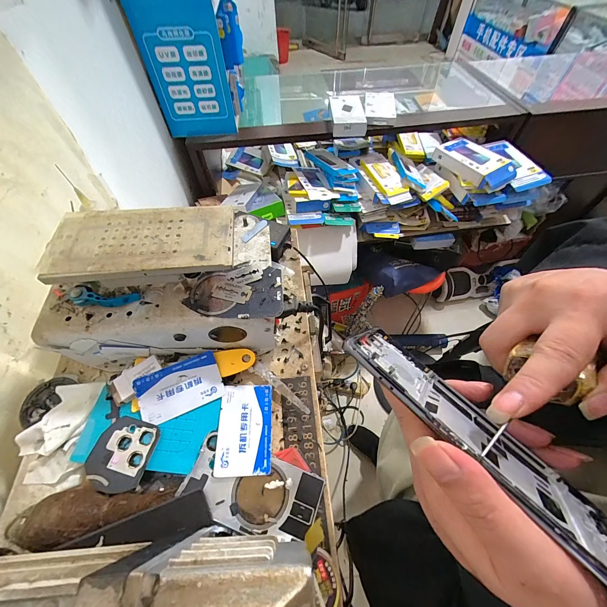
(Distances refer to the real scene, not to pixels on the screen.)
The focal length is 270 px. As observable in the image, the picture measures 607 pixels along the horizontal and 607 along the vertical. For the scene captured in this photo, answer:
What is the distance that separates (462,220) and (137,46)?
117.2 centimetres

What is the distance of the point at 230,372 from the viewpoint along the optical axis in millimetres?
307

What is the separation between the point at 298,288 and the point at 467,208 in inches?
38.38

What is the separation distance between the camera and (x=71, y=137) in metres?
0.452

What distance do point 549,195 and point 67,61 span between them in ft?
6.263

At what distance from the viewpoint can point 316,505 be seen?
0.839ft

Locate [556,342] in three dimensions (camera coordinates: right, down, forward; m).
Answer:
(0.143, 0.022, 0.153)

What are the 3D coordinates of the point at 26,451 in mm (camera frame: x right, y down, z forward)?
(-286, 152, 280)

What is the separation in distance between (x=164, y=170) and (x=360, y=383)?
1.181m

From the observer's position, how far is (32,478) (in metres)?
0.269

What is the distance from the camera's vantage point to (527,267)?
1544 mm

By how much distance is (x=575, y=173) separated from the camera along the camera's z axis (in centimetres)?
130.7

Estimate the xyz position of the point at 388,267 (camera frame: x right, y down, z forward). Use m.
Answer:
(0.353, -0.151, 1.130)

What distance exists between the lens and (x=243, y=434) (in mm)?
277

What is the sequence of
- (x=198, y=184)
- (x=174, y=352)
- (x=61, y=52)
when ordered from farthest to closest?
(x=198, y=184)
(x=61, y=52)
(x=174, y=352)

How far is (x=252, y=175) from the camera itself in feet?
3.942

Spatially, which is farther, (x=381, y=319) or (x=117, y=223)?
(x=381, y=319)

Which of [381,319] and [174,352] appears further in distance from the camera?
[381,319]

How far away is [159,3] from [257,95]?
6.267ft

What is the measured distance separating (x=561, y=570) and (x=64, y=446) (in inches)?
15.28

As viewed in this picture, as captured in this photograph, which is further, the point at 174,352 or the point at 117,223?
the point at 174,352

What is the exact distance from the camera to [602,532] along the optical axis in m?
0.138

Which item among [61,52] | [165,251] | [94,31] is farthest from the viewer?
[94,31]
